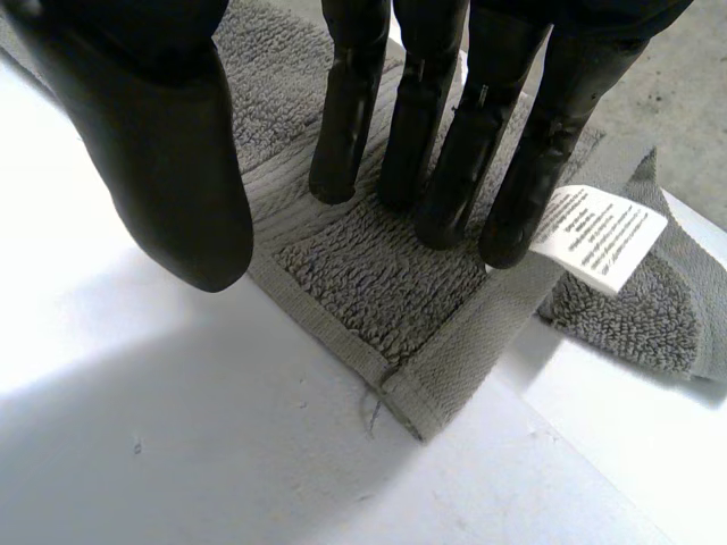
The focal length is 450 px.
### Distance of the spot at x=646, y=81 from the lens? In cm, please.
53.7 centimeters

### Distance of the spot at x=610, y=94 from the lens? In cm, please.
56.4 centimeters

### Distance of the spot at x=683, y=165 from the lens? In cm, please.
53.8 centimeters

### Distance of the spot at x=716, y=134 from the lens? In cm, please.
51.2 centimeters

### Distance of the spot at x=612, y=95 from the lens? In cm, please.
56.3 centimeters

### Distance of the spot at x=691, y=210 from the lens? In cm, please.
54.1 centimeters

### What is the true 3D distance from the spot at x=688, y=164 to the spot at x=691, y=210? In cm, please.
5.6 centimeters

